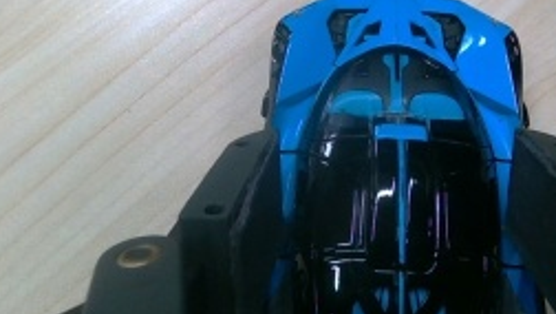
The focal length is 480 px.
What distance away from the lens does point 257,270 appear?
0.252 feet

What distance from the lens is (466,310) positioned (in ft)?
0.25

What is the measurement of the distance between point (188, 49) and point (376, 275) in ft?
0.35

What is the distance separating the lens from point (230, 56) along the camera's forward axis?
158 millimetres

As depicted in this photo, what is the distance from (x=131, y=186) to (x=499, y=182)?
100 millimetres

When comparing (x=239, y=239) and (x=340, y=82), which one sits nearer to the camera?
(x=239, y=239)

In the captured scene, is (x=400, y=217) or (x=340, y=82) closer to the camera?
(x=400, y=217)

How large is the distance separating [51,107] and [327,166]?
4.09 inches

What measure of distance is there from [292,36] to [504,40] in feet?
0.18

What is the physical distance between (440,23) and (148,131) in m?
0.09

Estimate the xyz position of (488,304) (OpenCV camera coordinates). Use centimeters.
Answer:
(3.6, 2.5, 7.8)

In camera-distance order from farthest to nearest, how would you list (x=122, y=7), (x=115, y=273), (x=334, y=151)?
1. (x=122, y=7)
2. (x=334, y=151)
3. (x=115, y=273)

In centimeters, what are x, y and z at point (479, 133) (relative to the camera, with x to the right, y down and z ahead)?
(4.2, -0.5, 9.5)

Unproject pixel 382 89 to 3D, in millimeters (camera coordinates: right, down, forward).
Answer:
(23, -15, 104)

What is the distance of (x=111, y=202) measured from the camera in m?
0.14

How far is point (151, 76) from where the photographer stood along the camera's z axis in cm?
15.8

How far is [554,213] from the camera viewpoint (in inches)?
2.82

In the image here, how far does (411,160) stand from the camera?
85 millimetres

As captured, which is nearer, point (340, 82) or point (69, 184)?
point (340, 82)

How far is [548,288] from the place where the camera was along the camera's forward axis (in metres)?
0.07

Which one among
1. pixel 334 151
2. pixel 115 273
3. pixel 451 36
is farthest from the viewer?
pixel 451 36

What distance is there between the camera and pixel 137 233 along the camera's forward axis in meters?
0.14
